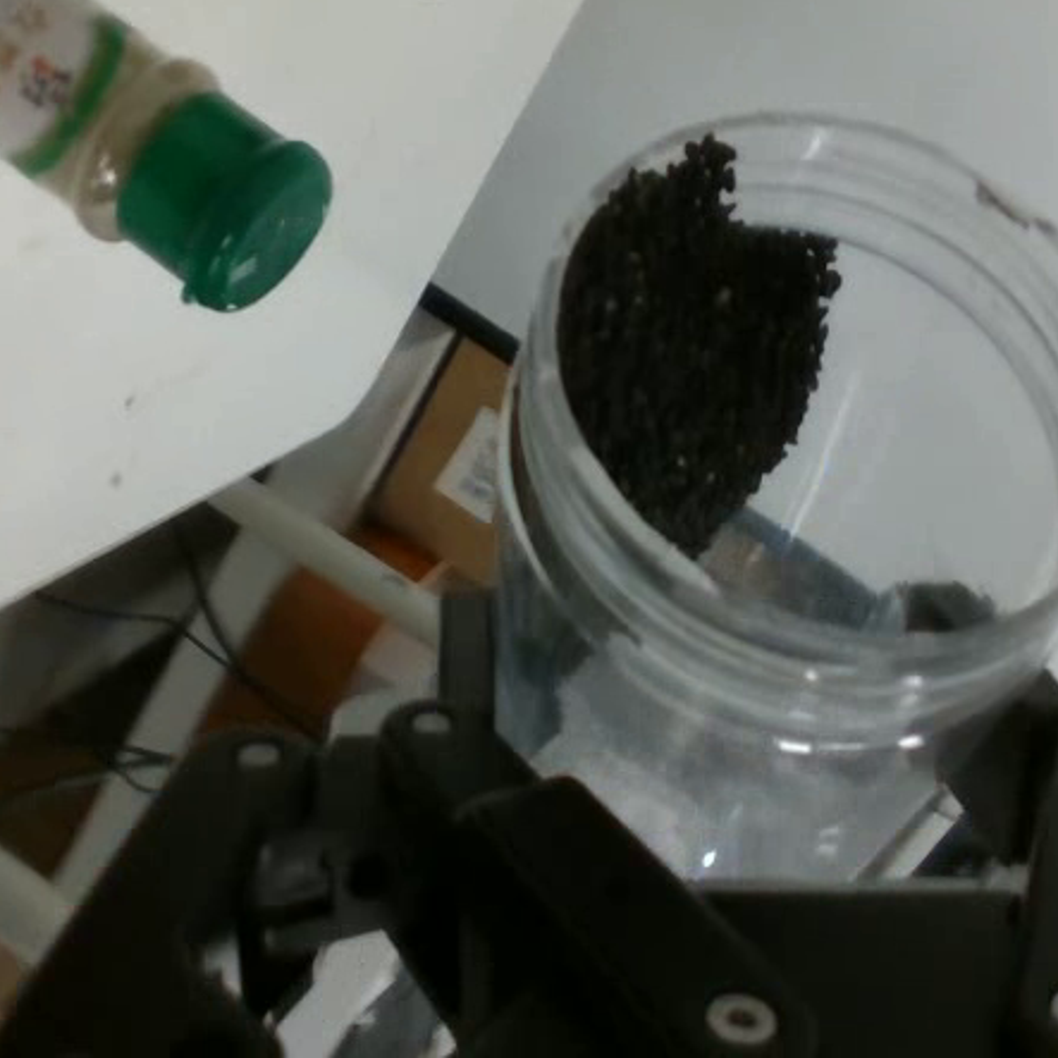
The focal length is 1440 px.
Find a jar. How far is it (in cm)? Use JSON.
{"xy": [122, 127], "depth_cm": 25.8}
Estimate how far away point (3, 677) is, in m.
1.531
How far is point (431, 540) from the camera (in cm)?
144.1
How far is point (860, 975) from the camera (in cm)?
10.8
